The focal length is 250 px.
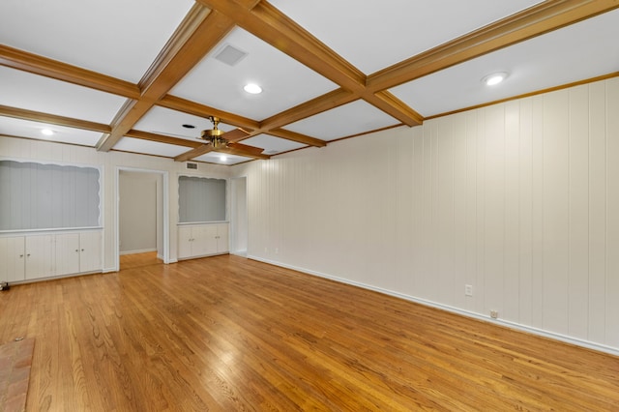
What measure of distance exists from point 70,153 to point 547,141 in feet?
23.9

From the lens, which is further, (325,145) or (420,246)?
(325,145)

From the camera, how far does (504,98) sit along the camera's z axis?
106 inches

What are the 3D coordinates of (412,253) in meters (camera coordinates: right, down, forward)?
(1.44, 0.67, 3.47)

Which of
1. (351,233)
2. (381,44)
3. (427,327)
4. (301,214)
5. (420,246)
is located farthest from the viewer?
(301,214)

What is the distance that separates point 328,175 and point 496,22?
10.3 feet

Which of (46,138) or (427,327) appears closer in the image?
(427,327)

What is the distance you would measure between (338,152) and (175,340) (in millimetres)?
3520

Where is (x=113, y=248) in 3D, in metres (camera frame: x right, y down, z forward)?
(-4.04, 0.87, 5.11)

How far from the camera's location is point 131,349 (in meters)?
2.29

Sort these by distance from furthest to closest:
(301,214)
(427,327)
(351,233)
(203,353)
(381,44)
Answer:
1. (301,214)
2. (351,233)
3. (427,327)
4. (203,353)
5. (381,44)

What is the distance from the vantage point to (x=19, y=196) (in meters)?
4.36

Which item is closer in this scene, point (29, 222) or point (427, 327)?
point (427, 327)

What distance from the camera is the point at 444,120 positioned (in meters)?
3.17

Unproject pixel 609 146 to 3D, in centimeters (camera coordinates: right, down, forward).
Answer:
(271, -54, 223)

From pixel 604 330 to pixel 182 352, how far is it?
384 cm

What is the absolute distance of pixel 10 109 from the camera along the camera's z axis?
305cm

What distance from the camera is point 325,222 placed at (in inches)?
181

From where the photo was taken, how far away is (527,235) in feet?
8.62

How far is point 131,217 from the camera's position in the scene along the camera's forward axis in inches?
286

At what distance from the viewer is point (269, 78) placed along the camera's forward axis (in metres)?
2.31

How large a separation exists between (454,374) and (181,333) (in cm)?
256

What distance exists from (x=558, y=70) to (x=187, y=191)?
6.88 meters
